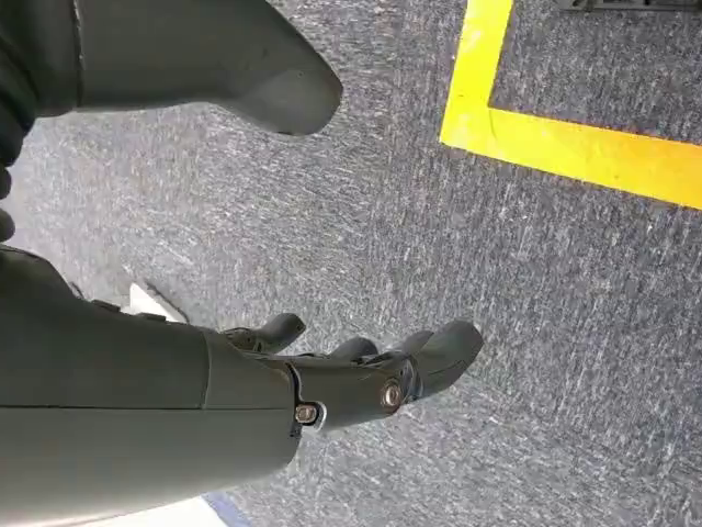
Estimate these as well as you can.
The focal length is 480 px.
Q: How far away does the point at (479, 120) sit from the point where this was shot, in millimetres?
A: 564
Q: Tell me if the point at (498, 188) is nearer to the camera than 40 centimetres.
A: No.
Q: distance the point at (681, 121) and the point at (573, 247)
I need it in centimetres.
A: 15.3
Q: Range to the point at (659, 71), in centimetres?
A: 43.9
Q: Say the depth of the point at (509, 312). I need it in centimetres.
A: 57.9
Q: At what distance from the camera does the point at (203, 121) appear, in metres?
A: 0.952
